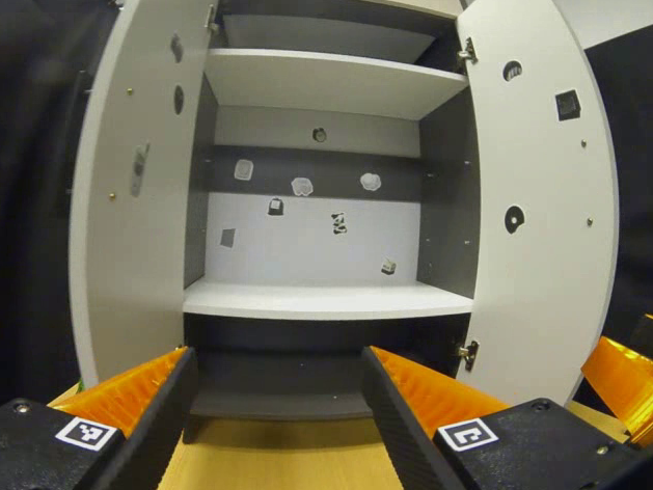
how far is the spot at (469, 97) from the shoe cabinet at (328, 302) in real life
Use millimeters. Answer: 459 mm.
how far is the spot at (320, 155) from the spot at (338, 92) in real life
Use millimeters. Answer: 166 mm.
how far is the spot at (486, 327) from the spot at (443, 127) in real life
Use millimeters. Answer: 432 mm.
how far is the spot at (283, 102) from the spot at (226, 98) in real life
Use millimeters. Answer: 119 mm.
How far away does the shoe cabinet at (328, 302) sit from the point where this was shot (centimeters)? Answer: 51.9 cm.
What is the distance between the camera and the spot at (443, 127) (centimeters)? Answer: 60.2 cm.
